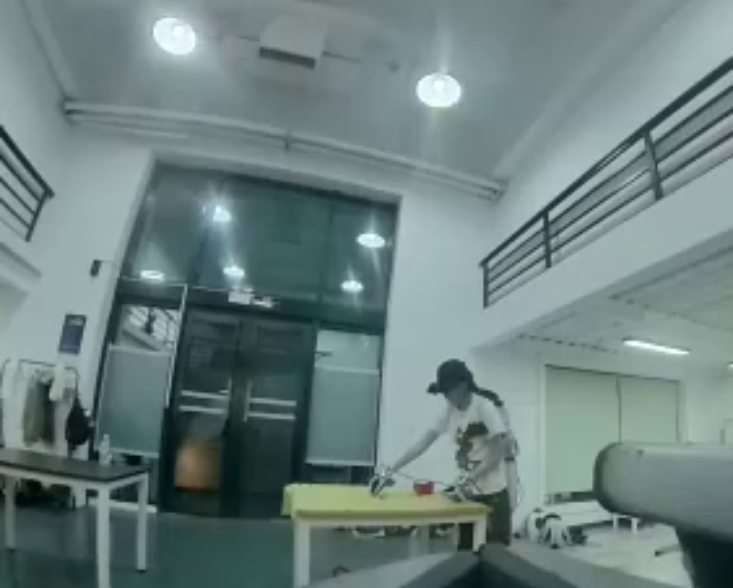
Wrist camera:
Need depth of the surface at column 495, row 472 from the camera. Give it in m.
2.02
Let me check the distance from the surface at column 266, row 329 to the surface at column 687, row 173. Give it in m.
4.46
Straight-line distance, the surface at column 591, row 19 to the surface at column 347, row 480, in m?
5.48
